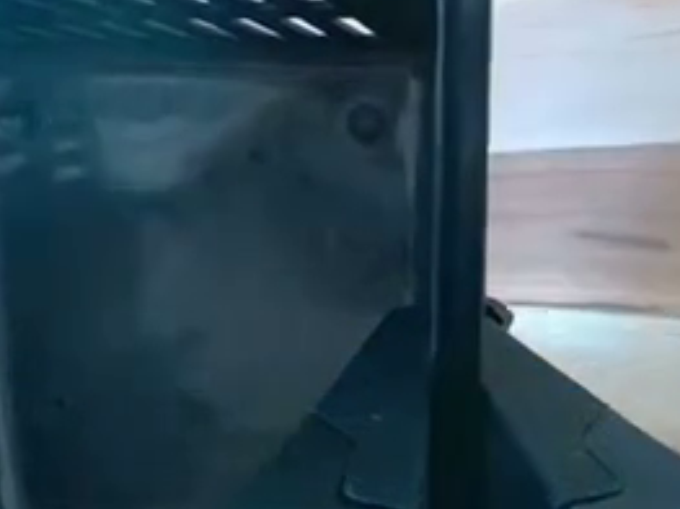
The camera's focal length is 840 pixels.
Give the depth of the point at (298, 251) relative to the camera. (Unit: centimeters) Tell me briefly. In this image, the depth of the point at (298, 251) is roughly 16.5 cm.
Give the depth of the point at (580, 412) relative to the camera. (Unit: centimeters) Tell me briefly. In this image, the depth of the point at (580, 412) is roughly 7.6 cm.
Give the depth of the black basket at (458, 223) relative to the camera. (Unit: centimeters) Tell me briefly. In this image, the depth of the black basket at (458, 223) is roughly 8.2 cm.
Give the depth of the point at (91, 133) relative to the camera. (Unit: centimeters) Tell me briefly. In this image, the depth of the point at (91, 133) is roughly 17.1 cm.
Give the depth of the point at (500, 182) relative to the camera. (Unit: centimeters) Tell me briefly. In this image, the depth of the point at (500, 182) is roughly 24.0 cm.
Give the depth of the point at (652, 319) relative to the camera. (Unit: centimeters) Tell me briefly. In this image, the depth of the point at (652, 319) is roughly 21.1 cm.
